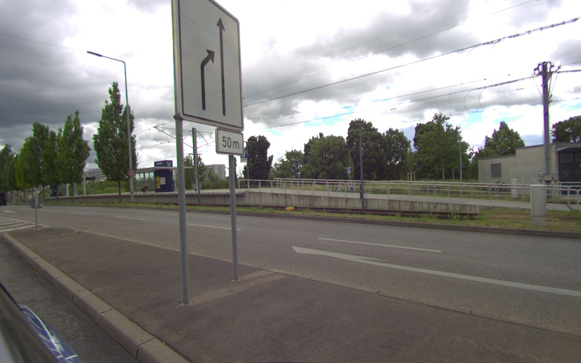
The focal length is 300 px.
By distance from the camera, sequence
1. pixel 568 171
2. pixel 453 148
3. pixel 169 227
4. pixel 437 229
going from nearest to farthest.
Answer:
pixel 437 229 → pixel 169 227 → pixel 568 171 → pixel 453 148

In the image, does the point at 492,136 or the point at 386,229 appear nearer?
the point at 386,229

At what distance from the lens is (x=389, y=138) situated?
4553 centimetres

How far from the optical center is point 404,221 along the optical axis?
10094mm

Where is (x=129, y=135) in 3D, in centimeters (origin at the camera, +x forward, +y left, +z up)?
(2393, 1244, 349)

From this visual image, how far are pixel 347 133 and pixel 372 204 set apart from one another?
3146 centimetres

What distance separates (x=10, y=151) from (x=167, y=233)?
69.2 m

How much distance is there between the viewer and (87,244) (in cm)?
713

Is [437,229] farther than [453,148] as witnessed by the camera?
No

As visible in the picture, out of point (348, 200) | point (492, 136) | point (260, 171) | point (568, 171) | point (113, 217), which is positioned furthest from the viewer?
point (260, 171)

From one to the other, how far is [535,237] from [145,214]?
16664 mm

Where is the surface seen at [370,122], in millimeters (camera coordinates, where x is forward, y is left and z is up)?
(46086, -12938, 8664)

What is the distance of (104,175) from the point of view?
2507 cm

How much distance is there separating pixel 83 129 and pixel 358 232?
3588 cm

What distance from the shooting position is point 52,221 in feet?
46.6

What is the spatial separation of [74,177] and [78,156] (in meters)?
2.27

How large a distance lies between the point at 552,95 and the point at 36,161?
51219 millimetres

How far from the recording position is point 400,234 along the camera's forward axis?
844 centimetres

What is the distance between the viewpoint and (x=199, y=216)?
49.9 ft

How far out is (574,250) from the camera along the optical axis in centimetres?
612

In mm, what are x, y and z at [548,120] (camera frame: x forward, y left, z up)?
(18923, -16448, 3671)

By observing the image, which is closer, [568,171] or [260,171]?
[568,171]

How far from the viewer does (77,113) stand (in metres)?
33.5
